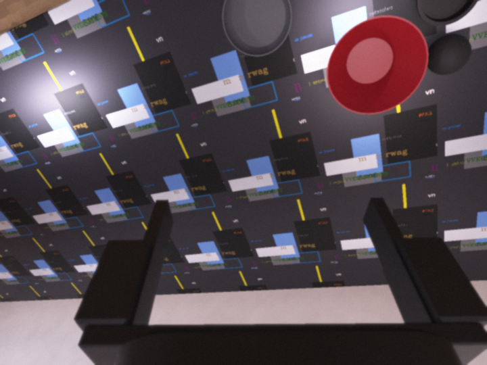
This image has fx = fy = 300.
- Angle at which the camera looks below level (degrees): 55
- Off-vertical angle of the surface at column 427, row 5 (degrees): 90
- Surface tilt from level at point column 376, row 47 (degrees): 0
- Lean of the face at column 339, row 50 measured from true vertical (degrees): 30
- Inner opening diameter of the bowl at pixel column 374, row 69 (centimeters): 10.3
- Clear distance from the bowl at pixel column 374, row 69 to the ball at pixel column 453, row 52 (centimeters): 1.3
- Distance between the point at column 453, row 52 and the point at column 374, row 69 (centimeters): 8.3
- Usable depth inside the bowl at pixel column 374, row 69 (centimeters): 4.3
